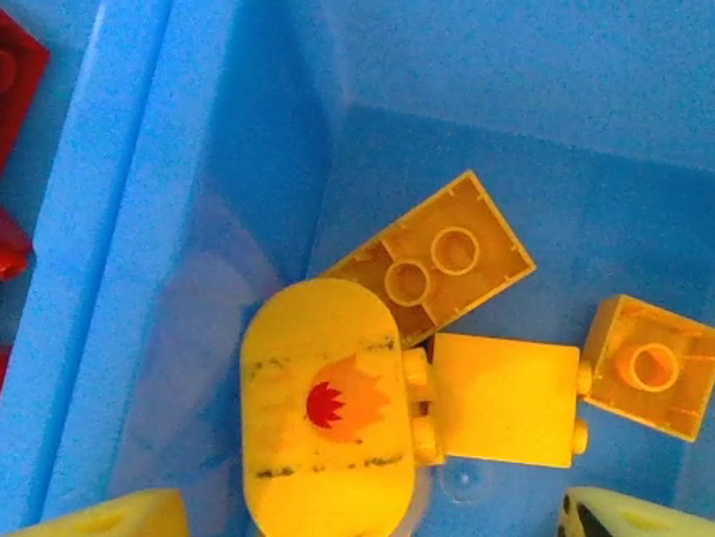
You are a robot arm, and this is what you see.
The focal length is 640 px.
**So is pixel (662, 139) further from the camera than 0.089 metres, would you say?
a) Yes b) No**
a

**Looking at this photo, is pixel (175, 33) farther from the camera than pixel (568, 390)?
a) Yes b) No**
b

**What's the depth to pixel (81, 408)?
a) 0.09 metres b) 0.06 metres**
a

